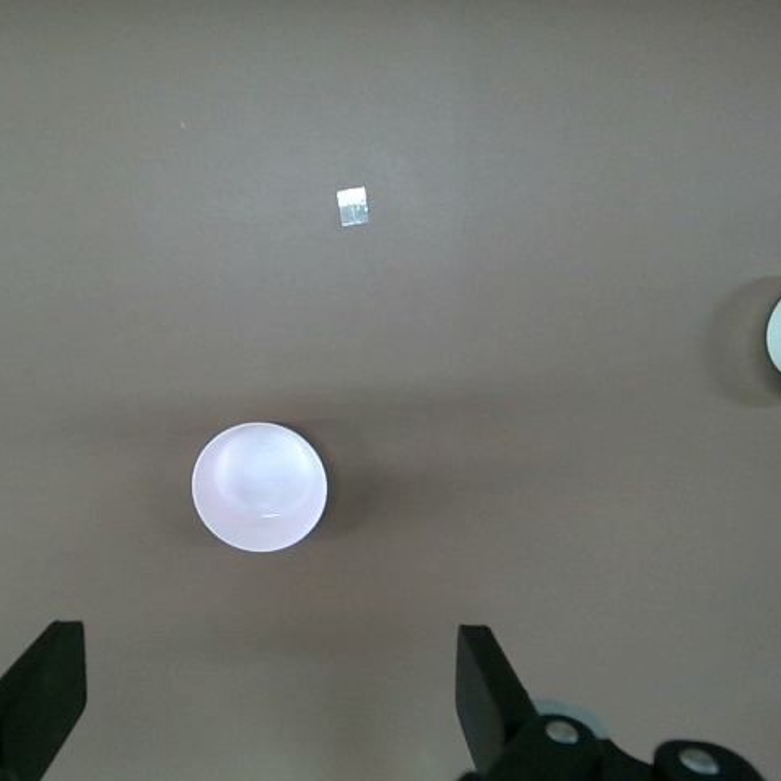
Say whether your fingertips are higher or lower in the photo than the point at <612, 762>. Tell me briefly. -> In the photo, the fingertips appear higher than the point at <612, 762>.
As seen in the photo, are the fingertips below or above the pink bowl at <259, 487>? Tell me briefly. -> In the photo, the fingertips are below the pink bowl at <259, 487>.
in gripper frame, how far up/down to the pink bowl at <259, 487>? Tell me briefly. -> The gripper should go 61mm down.
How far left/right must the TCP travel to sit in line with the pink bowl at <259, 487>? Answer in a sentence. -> The arm's lateral step to align the jaws with the pink bowl at <259, 487> is 43mm to the left.
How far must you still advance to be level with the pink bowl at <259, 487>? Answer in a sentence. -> The forward offset of the pink bowl at <259, 487> from the gripper's fingertips along the approach axis is 434mm.
